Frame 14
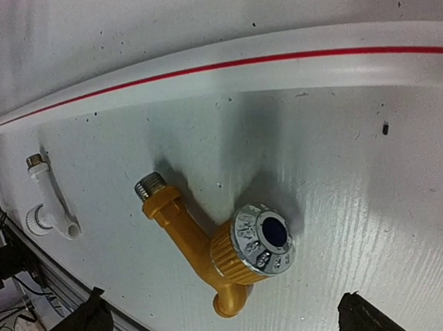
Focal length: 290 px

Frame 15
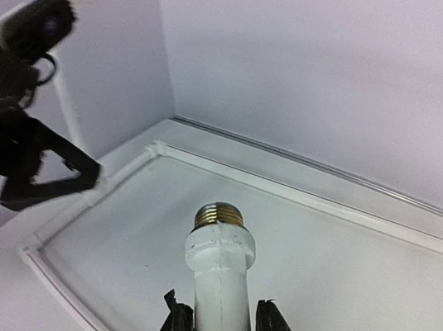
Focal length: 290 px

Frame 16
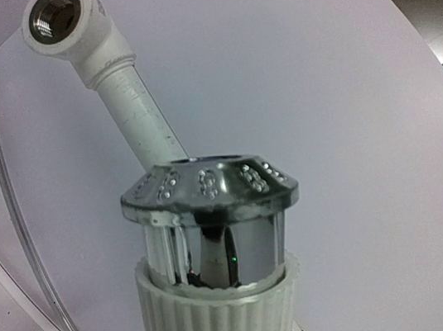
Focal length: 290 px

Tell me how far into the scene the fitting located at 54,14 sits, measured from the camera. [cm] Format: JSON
{"value_cm": 11.4}

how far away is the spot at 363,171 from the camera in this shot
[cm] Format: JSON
{"value_cm": 45.3}

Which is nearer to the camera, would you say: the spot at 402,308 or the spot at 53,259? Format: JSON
{"value": "spot at 402,308"}

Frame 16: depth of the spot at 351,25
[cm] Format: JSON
{"value_cm": 49.4}

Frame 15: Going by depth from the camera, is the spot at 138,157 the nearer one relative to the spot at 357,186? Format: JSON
{"value": false}

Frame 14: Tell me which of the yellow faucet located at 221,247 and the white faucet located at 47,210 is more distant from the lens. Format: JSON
{"value": "white faucet"}

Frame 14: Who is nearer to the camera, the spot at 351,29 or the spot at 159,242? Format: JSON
{"value": "spot at 351,29"}

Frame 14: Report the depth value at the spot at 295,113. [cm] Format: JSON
{"value_cm": 13.3}

